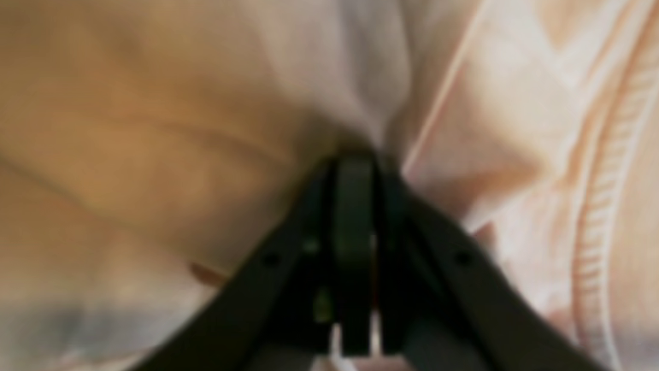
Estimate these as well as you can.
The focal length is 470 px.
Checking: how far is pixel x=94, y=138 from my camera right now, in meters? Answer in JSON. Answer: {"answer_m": 0.107}
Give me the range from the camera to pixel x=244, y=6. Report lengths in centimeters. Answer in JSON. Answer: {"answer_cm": 8.9}
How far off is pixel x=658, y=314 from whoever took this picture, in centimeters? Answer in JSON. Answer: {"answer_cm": 10.7}
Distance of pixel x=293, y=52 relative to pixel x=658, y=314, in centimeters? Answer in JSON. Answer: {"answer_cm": 10.6}
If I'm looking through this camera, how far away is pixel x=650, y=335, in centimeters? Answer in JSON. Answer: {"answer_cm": 11.0}
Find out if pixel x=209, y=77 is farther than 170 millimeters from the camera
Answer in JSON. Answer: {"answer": false}
